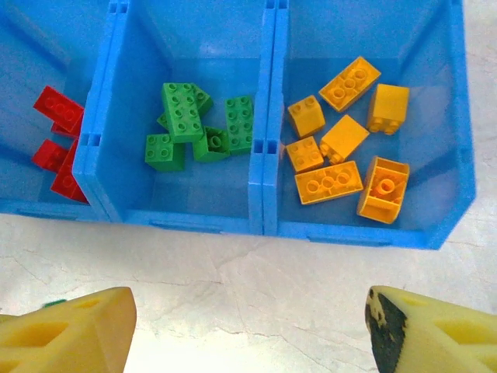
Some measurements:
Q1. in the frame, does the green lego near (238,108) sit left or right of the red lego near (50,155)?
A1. Right.

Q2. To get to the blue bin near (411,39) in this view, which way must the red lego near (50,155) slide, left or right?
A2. Right.

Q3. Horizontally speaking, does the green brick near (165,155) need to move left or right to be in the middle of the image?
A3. Right.

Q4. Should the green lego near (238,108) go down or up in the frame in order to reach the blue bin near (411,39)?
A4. Up.

